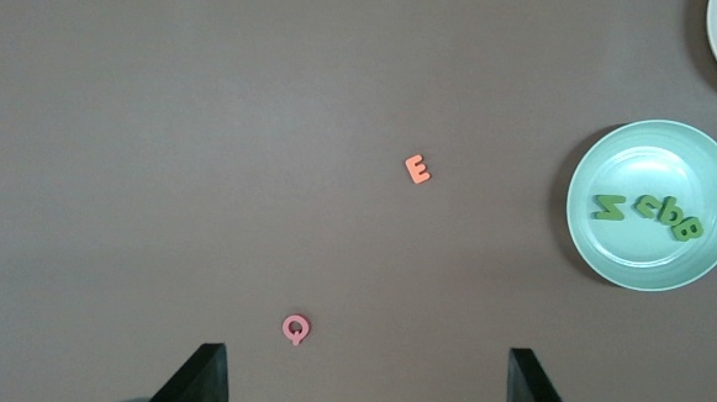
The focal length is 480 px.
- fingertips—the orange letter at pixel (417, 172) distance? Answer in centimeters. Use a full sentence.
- The orange letter at pixel (417, 172) sits 42.2 cm from the gripper's fingertips.
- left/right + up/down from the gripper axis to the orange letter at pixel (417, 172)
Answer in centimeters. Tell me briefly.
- It's 3.2 cm right and 4.8 cm up.
